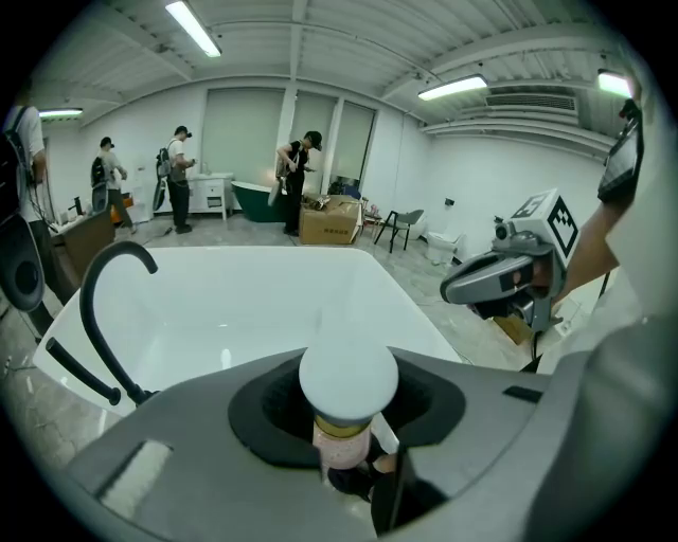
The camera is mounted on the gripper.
- point-to-point distance pixel (460, 257)–pixel (476, 279) (m): 3.3
- pixel (460, 257) camera depth (m): 2.6
- pixel (325, 200) z-depth (m): 2.2
- range to pixel (402, 253) (m): 2.5
- pixel (442, 319) z distance from camera (m): 1.4
- depth order pixel (476, 279) vs pixel (392, 176) - farther: pixel (392, 176)
